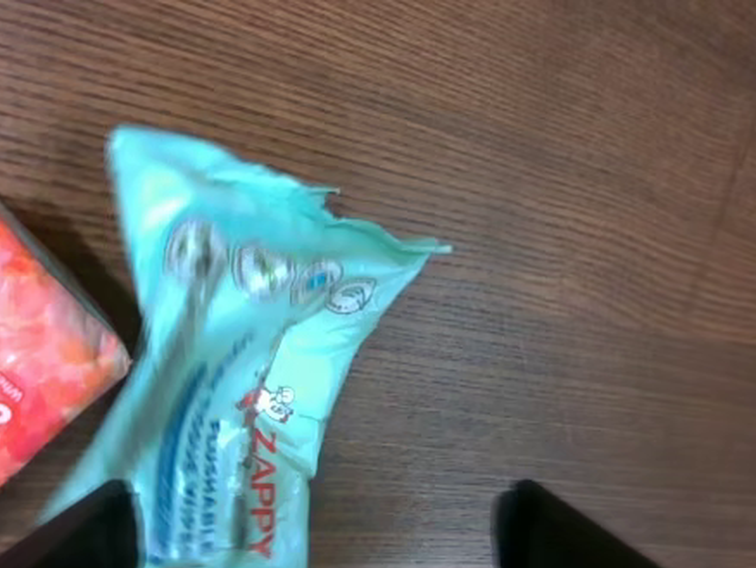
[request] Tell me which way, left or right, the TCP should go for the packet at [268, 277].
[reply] left
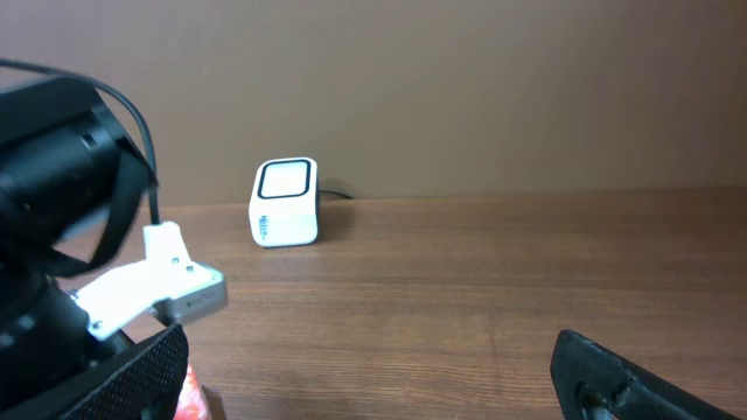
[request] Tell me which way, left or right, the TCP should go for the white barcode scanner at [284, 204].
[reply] left
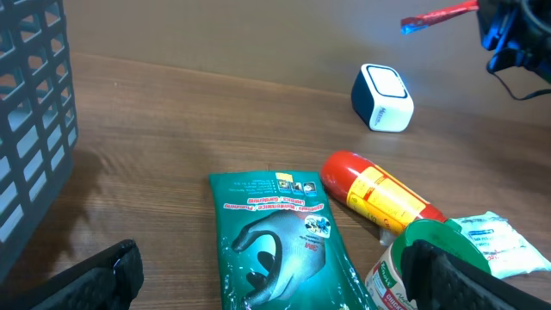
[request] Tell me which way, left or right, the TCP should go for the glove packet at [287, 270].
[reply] right
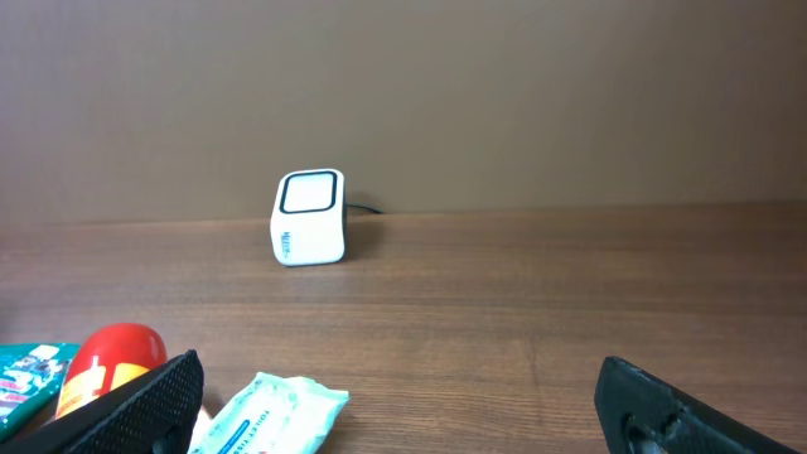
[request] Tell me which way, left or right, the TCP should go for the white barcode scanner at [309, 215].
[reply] left
